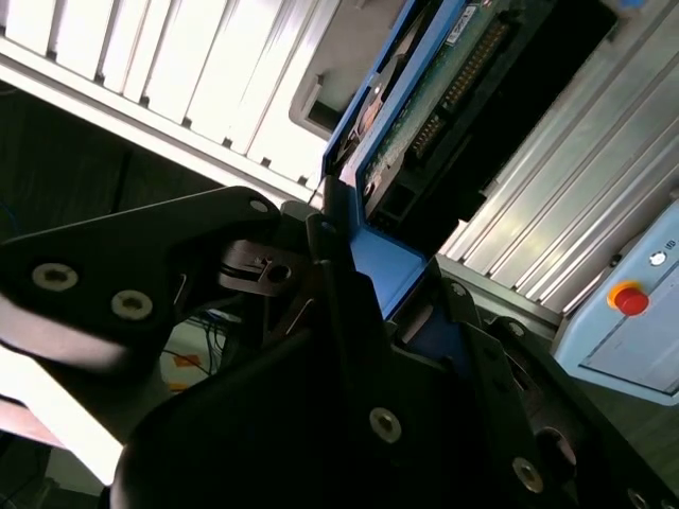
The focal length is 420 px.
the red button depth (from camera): 0.430 m
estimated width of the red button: 0.032 m
